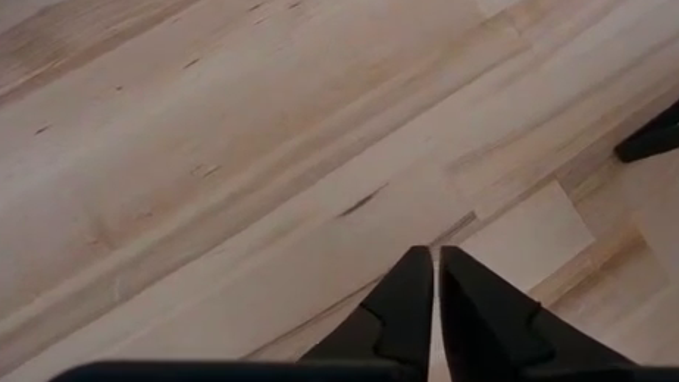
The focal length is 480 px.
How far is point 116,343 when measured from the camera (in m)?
0.238

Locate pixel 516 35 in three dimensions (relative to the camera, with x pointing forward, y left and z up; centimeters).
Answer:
(26.0, -10.0, 8.8)

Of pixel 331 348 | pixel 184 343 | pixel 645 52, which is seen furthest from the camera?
pixel 645 52

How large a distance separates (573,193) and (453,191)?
70 mm

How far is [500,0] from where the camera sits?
0.856 ft

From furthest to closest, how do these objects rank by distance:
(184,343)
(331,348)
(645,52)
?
(645,52), (184,343), (331,348)

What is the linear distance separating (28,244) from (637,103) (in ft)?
1.079

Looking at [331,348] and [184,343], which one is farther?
[184,343]

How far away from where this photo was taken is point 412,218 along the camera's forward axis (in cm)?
24.9

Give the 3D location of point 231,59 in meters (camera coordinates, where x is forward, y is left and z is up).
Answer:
(0.252, 0.055, 0.068)

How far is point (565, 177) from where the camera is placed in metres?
0.254

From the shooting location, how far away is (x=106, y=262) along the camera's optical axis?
0.792 feet

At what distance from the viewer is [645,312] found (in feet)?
0.818

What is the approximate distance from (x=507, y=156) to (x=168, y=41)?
0.615 feet

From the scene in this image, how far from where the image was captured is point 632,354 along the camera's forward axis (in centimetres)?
24.7

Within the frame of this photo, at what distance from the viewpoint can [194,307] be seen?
0.241m

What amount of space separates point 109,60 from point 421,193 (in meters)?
0.170

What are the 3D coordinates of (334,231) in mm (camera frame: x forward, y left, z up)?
(247, 2, -21)

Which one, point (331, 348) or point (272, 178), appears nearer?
point (331, 348)

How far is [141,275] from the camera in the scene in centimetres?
24.1

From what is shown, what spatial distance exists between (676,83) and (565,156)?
87mm

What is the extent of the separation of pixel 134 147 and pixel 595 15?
264mm
